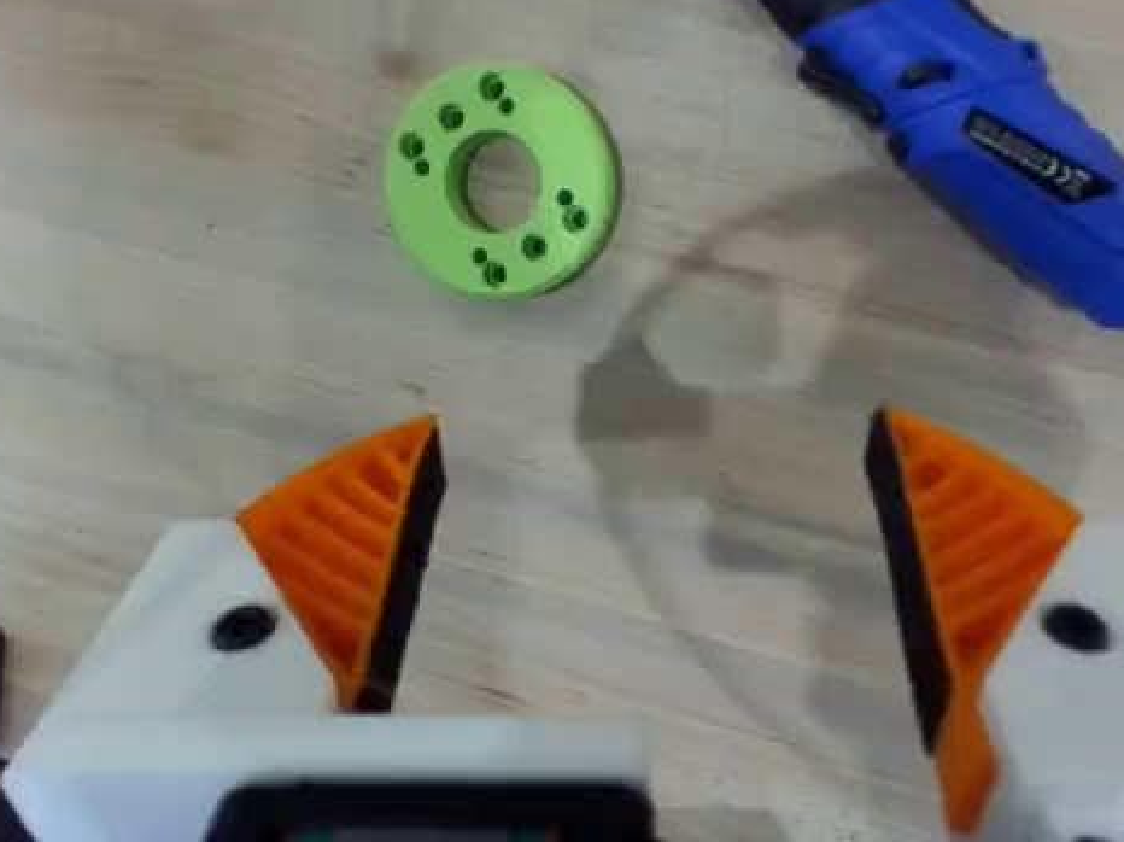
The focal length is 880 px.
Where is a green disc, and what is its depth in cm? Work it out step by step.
Position in the image: (490, 102)
Endpoints: (384, 179), (618, 179)
Size in pixels = 618 − 384 = 234 px
Real size ≈ 9.1 cm
Depth = focal length × real size / size in pixels = 880 × 9.1 / 234 = 34.2 cm
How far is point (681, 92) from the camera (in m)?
0.337
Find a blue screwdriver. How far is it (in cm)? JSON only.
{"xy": [941, 80], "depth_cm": 28.6}
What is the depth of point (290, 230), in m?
0.371
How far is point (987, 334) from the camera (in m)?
0.334
